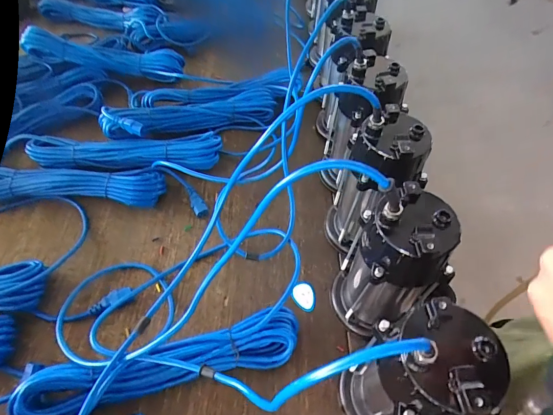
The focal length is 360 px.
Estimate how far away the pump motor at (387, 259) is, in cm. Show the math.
Edge pixels: (440, 198), (355, 333)
Actual size: about 19.7 cm
Size in pixels = sqrt((440 - 355)^2 + (333 - 198)^2) = 160 px
Distance from the camera = focal length * actual size / size in pixels = 360 * 19.7 / 160 = 44.3 cm
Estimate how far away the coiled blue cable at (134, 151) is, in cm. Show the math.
Edge pixels: (26, 153), (221, 148)
Actual size: about 37.4 cm
Size in pixels = sqrt((221 - 26)^2 + (153 - 148)^2) = 195 px
Distance from the camera = focal length * actual size / size in pixels = 360 * 37.4 / 195 = 69.0 cm
